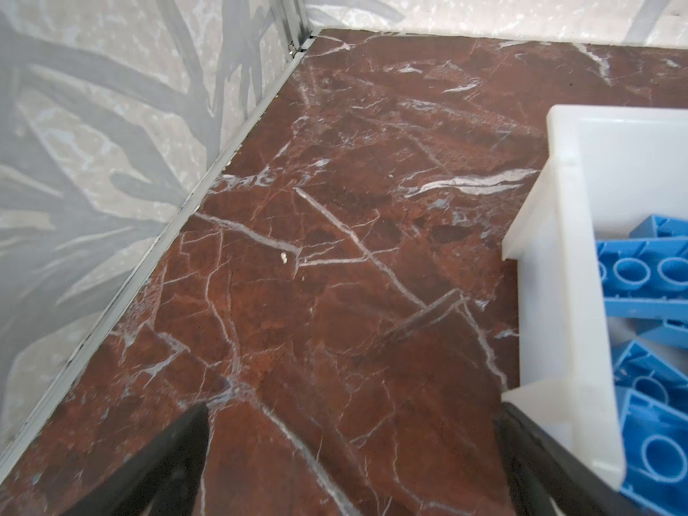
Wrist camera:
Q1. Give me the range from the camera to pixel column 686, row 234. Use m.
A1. 0.156 meters

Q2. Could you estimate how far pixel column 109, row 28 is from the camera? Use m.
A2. 0.232 meters

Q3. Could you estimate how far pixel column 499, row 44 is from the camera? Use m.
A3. 0.293 meters

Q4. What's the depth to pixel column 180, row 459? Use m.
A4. 0.081 meters

